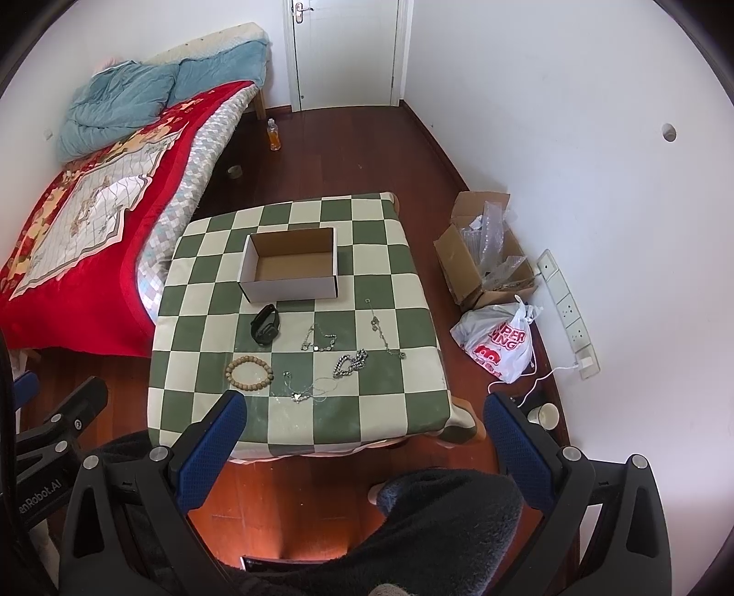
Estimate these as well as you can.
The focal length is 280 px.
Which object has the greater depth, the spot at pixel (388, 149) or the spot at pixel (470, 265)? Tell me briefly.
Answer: The spot at pixel (388, 149) is further.
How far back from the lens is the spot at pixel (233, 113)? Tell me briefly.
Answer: Around 1028 millimetres.
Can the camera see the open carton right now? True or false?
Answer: true
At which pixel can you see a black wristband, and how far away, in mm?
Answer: (265, 324), 486 millimetres
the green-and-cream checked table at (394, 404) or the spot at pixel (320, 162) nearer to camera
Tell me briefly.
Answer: The nearer one is the green-and-cream checked table at (394, 404).
